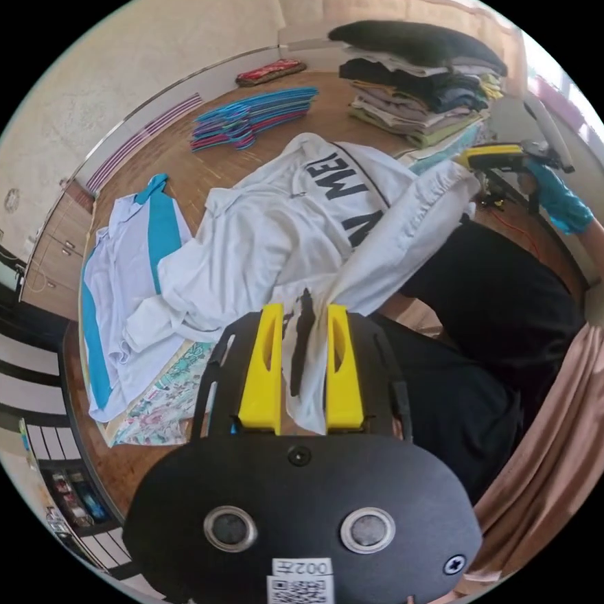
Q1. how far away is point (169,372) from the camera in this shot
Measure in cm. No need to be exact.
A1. It's roughly 30 cm from the lens.

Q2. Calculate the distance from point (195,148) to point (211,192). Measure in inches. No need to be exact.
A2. About 18 in apart.

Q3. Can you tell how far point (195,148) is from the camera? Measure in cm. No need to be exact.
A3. The camera is 54 cm from point (195,148).

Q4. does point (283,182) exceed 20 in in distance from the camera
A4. no

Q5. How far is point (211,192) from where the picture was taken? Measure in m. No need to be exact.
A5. Looks like 0.36 m.

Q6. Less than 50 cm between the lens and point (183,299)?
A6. yes

